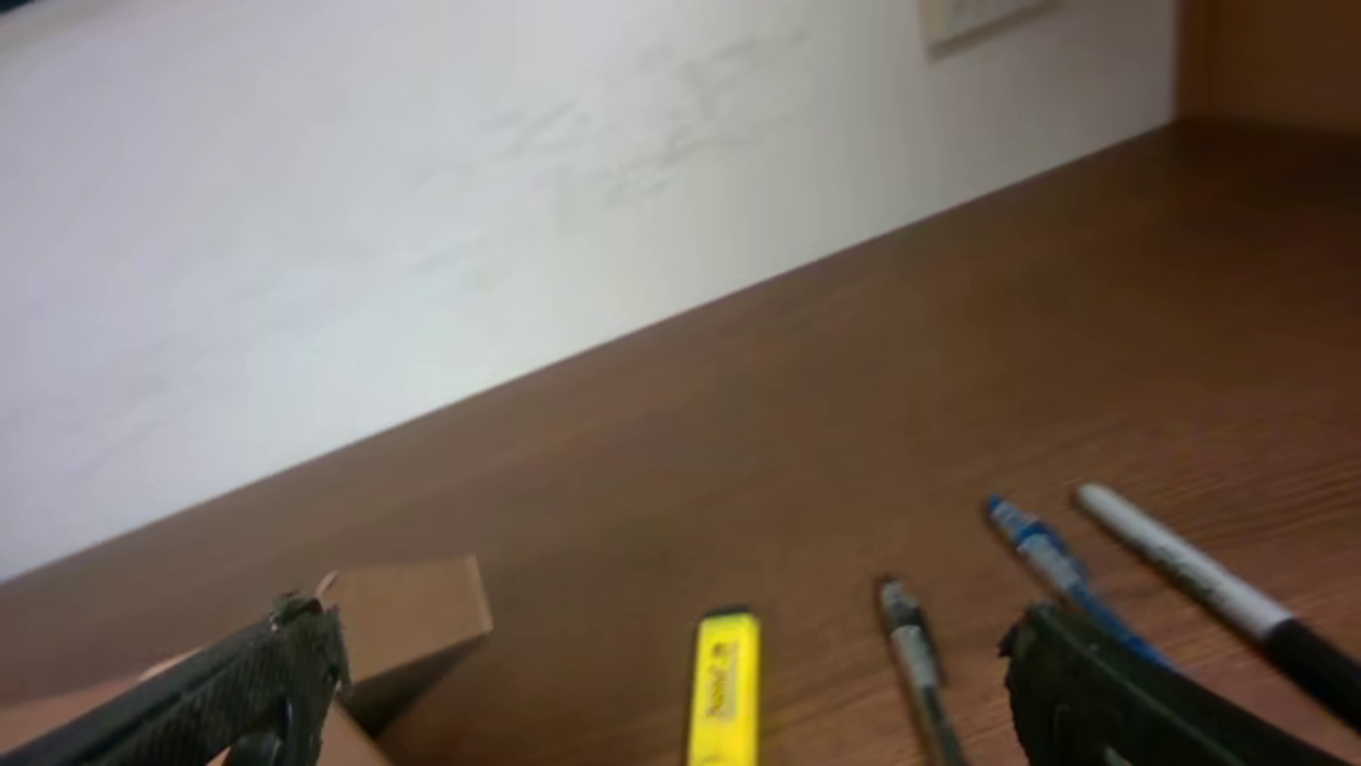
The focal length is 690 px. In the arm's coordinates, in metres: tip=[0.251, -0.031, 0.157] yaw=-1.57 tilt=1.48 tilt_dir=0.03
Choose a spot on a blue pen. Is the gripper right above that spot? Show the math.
Blue pen: at (1036, 541)
Spot straight below the gripper: below the picture
Offset right in the picture ≈ 0.101 m
Offset up in the picture ≈ 0.150 m
Picture right, in the arm's axes = (cos(yaw), sin(yaw)) = (cos(-1.57), sin(-1.57)) = (0.001, -1.000)
Picture up, in the arm's axes = (-sin(yaw), cos(yaw)) = (1.000, 0.001)
Move = offset right × picture right + offset up × picture up = 0.101 × (0.001, -1.000) + 0.150 × (1.000, 0.001) = (0.150, -0.101) m
New position = tip + move = (0.251, -0.031) + (0.150, -0.101) = (0.401, -0.132) m
Distance to move = √(0.150² + (-0.101)²) = 0.181 m
Lined up (within 0.02 m)? 0.181 ≥ 0.02, so no
